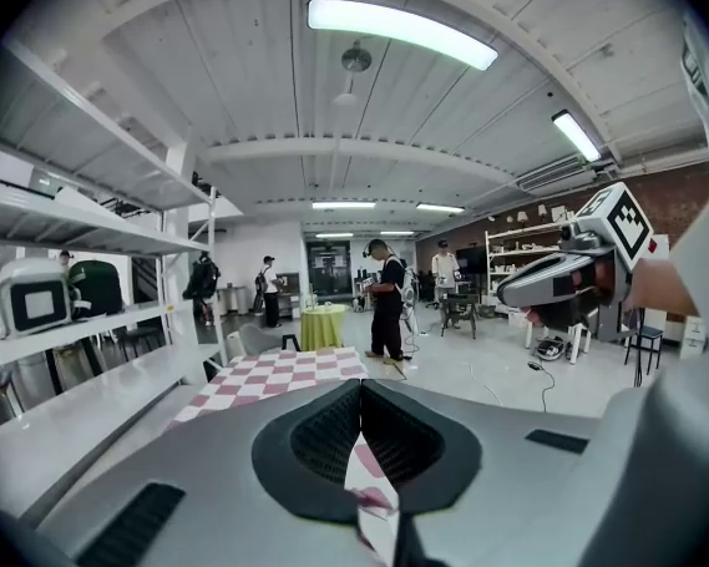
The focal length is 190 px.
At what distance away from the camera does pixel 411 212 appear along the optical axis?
184.34 inches

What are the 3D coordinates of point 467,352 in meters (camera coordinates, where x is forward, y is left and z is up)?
(2.228, -1.528, -0.927)

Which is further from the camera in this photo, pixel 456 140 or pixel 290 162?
pixel 290 162

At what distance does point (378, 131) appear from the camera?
1979 mm

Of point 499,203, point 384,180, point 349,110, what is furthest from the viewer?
point 499,203

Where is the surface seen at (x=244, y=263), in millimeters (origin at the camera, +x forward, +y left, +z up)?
(4508, 2852, 523)

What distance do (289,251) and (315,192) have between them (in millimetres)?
1733

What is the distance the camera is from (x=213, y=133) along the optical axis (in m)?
1.57

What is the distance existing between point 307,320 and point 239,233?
147.89 inches

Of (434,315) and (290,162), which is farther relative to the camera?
(434,315)

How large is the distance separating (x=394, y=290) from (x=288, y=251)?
11.371ft

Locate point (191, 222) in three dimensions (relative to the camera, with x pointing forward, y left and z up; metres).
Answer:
(3.487, 3.797, 1.428)

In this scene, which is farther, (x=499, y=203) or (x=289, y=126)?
(x=499, y=203)

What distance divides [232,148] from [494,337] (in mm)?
4617

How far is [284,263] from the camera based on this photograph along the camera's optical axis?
4.72 metres

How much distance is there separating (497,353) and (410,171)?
3.15 m

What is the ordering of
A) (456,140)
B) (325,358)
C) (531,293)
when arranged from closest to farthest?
(531,293) < (325,358) < (456,140)

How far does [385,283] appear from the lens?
2.20 m

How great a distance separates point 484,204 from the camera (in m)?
3.94

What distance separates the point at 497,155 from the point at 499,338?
2.92m

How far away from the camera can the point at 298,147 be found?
198.3 cm

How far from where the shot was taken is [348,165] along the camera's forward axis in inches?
106.97

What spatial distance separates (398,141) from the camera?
7.125 feet
